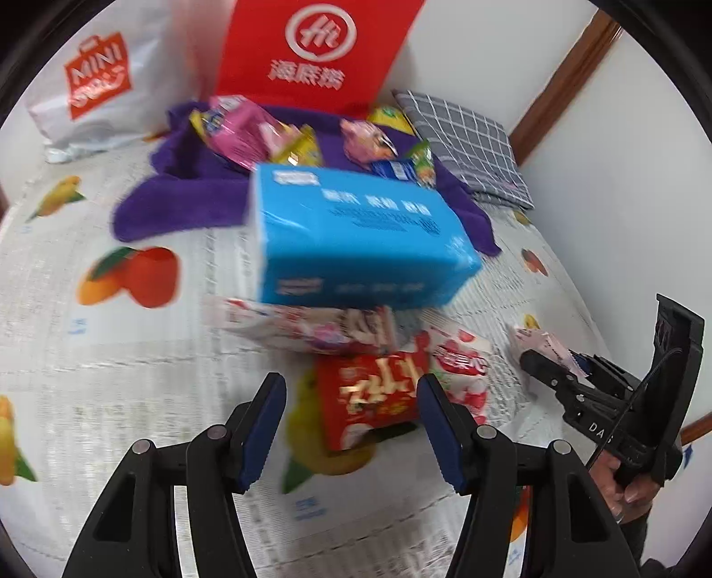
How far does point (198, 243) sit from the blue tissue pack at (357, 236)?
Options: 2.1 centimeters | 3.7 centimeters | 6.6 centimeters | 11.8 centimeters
11.8 centimeters

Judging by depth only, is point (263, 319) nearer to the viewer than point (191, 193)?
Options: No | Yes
Yes

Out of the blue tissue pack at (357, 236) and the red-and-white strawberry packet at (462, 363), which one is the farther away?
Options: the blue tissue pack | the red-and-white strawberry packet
the red-and-white strawberry packet

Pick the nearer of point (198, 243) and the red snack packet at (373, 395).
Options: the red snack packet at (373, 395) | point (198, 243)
the red snack packet at (373, 395)

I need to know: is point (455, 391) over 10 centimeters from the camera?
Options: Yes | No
Yes

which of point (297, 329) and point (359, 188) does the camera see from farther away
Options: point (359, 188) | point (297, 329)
point (359, 188)

